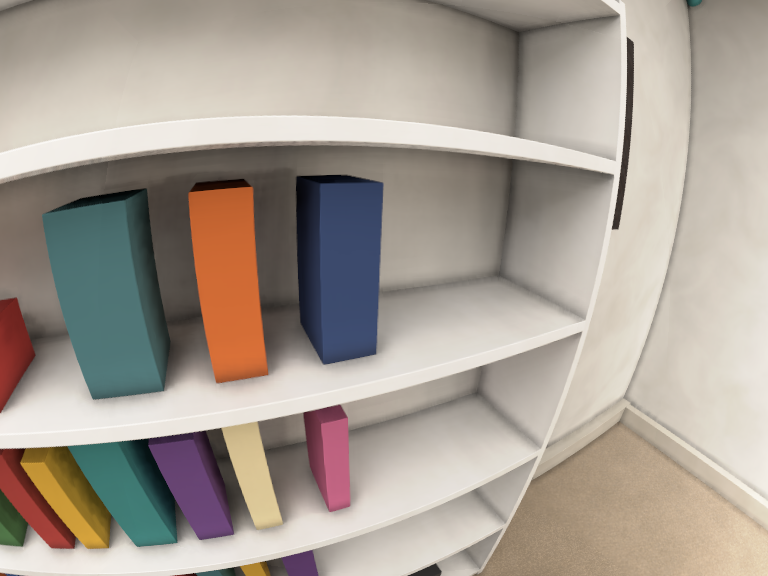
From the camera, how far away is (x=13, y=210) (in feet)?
1.354

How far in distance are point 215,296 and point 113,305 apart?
0.141 meters

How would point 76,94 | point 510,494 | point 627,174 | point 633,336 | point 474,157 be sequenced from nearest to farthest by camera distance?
point 76,94
point 474,157
point 510,494
point 627,174
point 633,336

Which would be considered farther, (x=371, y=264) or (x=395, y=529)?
(x=395, y=529)

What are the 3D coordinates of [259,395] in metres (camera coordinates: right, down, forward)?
(-0.170, 0.147, 0.462)

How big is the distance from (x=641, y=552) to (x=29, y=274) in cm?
242.9

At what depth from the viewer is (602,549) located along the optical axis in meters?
1.194

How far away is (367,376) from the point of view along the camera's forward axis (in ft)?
1.712

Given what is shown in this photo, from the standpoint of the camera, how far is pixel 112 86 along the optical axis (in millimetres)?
439

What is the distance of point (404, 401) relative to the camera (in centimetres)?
99.2

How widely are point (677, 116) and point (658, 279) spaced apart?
95.4 cm

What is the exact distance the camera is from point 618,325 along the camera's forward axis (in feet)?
5.371

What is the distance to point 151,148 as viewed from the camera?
0.288m

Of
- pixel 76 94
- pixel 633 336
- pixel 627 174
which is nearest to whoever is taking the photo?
pixel 76 94

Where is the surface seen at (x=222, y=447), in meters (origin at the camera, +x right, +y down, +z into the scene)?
(-0.403, 0.398, 0.787)

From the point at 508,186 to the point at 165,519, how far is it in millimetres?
1107

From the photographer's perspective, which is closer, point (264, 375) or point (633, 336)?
point (264, 375)

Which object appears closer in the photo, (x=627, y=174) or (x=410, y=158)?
(x=410, y=158)

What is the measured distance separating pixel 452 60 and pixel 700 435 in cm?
248.2

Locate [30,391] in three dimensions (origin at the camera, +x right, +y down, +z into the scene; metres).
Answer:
(-0.565, 0.165, 0.368)

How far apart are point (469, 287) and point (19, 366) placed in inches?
38.54

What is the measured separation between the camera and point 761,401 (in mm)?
1173

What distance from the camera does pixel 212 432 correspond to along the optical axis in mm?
761
